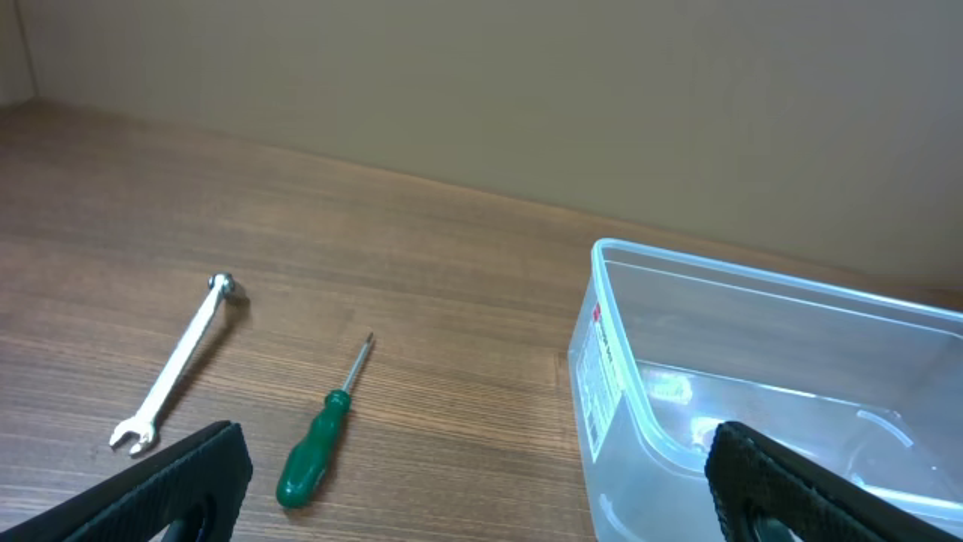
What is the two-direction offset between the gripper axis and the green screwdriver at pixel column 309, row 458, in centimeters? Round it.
9 centimeters to the left and 12 centimeters down
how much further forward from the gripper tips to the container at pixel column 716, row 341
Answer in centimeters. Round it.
25 centimeters
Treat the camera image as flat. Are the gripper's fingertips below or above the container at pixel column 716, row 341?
below
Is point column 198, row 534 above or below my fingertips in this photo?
below
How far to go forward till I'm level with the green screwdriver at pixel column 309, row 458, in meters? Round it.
0.11 meters
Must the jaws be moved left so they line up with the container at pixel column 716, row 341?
no
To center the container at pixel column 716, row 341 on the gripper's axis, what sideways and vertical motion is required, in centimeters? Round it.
18 centimeters to the right and 14 centimeters down
